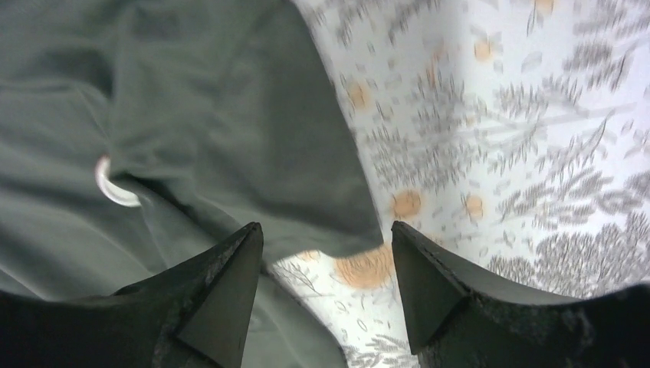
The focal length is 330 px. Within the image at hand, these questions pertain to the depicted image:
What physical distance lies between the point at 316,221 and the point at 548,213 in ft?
0.51

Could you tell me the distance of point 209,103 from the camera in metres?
0.23

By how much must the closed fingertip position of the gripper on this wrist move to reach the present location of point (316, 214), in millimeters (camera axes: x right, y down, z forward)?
(-8, 1, 87)

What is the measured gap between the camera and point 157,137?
0.24m

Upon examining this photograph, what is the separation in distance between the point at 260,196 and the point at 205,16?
0.401 ft

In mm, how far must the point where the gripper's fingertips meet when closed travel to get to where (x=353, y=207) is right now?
85

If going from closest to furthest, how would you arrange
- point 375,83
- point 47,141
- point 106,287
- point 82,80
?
point 375,83 → point 82,80 → point 47,141 → point 106,287

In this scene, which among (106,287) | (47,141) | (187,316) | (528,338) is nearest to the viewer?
(528,338)

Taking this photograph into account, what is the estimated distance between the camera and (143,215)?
0.829 feet

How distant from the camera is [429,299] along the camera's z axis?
0.307 feet

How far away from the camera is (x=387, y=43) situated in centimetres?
19.8

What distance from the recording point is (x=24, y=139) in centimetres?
25.5

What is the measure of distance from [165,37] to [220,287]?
0.19 m

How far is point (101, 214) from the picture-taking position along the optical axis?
266 millimetres

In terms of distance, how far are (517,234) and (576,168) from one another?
0.06 meters

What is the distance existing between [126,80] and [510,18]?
0.25 m

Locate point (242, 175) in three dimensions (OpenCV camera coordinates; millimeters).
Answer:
(-61, -9, 236)

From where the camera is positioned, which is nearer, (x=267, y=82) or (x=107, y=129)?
(x=267, y=82)

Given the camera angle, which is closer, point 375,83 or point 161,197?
point 375,83

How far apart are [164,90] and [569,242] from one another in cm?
29.4

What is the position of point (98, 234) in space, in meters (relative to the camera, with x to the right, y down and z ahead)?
(-0.189, 0.038, 0.270)

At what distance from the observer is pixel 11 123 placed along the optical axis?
251mm

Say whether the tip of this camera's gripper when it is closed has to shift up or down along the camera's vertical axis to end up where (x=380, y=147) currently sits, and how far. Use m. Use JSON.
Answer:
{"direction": "up", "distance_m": 0.045}

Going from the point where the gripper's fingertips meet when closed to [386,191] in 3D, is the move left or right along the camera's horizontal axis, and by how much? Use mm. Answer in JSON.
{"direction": "right", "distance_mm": 41}

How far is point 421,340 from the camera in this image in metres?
0.10

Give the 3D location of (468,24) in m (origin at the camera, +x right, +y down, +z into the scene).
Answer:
(0.081, -0.094, 0.190)
